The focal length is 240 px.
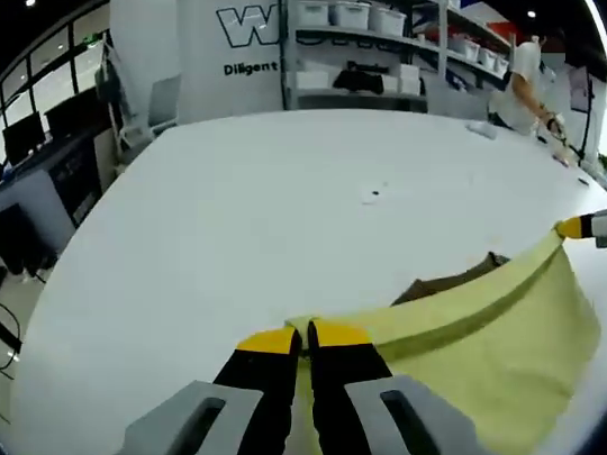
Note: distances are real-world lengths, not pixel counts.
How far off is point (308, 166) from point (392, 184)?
14.4cm

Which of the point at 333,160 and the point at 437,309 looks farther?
the point at 333,160

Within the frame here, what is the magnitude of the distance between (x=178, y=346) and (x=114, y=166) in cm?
235.4

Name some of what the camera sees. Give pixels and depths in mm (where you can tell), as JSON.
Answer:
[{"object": "person", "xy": [523, 83]}, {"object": "shelves", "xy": [365, 35], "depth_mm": 1464}, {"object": "yellow garment", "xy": [489, 330]}, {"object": "wide white table", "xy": [264, 207], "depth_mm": 301}]

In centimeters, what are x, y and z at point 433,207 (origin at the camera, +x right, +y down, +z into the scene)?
(18.4, -2.7, 30.2)

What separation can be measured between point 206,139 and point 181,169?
17.7 cm

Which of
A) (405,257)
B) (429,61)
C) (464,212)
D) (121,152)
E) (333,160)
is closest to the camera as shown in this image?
(405,257)

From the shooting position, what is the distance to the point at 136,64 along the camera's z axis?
130.4 cm

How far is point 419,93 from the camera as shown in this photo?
1877 mm

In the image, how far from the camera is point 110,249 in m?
0.231

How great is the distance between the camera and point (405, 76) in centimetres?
176.9

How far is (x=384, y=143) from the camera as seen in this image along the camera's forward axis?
1.651 feet

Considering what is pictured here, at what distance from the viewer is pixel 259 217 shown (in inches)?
11.20

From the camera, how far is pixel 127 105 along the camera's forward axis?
1.450 metres

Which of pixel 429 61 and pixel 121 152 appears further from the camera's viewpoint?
pixel 429 61

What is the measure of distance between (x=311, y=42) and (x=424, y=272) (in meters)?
2.515

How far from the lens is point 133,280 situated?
0.199 m

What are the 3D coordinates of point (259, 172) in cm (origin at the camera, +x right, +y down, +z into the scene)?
(-7.3, -9.0, 38.1)
